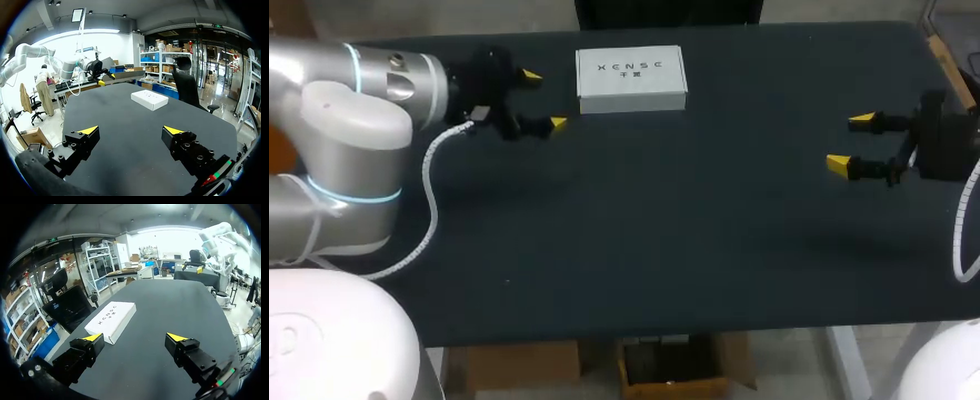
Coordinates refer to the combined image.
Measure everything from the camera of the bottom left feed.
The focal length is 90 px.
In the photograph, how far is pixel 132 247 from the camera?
4.020 m

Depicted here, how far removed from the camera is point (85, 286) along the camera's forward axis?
9.212 ft

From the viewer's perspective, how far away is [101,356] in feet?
0.743

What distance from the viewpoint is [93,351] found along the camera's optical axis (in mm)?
74

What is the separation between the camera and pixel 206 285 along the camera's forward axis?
869mm

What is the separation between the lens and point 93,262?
2385 millimetres

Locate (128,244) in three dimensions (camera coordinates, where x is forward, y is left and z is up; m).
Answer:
(3.702, 0.298, 3.176)

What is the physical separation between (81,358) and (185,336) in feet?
0.916

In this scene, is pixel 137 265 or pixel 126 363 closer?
pixel 126 363

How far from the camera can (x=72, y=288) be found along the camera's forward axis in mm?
534

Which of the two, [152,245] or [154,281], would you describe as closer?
[154,281]

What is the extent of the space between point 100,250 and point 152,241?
2.868m

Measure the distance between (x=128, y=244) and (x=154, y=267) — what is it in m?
1.884

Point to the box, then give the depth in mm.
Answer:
[110, 321], 318 mm

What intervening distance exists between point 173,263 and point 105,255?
3.034 metres

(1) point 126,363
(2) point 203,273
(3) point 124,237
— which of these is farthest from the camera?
(3) point 124,237

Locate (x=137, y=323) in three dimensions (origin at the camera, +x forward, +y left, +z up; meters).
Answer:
(0.331, -0.015, -0.074)

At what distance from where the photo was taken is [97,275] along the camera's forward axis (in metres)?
2.593
